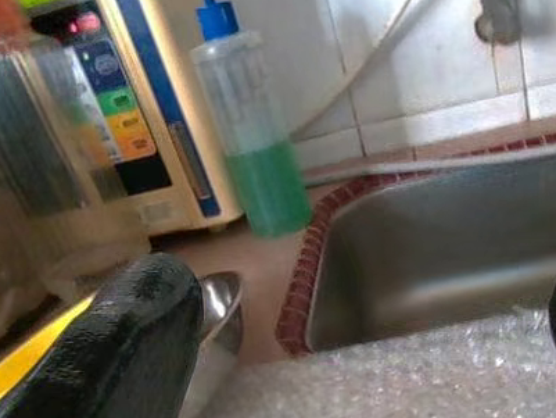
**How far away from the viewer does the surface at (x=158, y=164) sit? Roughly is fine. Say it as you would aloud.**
four hundred ninety-nine millimetres

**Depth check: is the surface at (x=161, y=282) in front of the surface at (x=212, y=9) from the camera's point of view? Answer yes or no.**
yes

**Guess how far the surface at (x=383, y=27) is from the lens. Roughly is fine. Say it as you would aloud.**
five hundred eighty-nine millimetres

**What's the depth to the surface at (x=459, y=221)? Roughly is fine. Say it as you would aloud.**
five hundred fifty-nine millimetres

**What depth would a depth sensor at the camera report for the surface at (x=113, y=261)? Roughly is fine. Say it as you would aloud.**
four hundred ninety-three millimetres

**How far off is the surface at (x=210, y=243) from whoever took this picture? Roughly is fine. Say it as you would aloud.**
five hundred twenty-six millimetres

